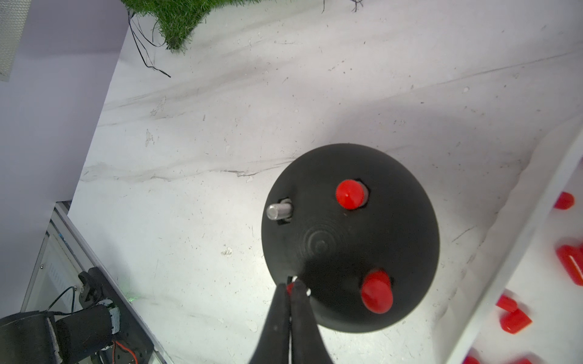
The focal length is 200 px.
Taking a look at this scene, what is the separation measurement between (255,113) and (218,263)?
19.2cm

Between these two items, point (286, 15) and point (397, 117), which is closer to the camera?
point (397, 117)

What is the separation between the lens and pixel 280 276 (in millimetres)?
119

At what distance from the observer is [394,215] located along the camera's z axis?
0.100 metres

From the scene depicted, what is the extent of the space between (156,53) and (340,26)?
0.326 metres

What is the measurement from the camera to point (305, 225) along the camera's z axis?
0.352 feet

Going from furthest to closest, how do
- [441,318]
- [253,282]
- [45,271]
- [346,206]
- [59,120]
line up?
[45,271] → [59,120] → [253,282] → [441,318] → [346,206]

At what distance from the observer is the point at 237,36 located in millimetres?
290

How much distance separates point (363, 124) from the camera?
0.212 meters

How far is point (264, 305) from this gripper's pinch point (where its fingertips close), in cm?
17.3

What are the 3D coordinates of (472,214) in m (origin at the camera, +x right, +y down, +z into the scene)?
(0.154, 0.029, 0.171)

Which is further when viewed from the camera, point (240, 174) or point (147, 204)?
point (147, 204)

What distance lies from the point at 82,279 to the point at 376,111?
53.5 cm

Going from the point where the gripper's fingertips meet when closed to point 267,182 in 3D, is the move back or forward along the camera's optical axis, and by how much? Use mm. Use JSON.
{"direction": "forward", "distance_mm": 156}

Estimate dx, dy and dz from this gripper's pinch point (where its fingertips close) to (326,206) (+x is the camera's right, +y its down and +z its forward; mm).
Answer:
(19, -37, 10)

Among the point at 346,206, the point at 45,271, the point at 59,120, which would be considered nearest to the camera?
the point at 346,206

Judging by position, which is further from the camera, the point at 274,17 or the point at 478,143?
the point at 274,17

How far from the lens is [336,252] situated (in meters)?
0.099

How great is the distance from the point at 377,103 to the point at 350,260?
0.544ft

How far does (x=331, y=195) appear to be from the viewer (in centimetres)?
10.7

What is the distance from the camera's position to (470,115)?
177 mm

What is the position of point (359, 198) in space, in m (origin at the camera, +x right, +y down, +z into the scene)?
(0.032, 0.009, 0.090)

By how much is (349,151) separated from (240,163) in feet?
0.584

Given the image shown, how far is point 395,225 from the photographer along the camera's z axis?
0.098 meters

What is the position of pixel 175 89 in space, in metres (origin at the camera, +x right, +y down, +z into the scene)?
(-0.183, -0.135, 0.334)

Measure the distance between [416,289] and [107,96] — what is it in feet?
1.906

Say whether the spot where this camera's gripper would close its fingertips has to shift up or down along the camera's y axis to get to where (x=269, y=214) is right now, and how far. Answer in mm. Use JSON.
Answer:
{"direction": "up", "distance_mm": 33}
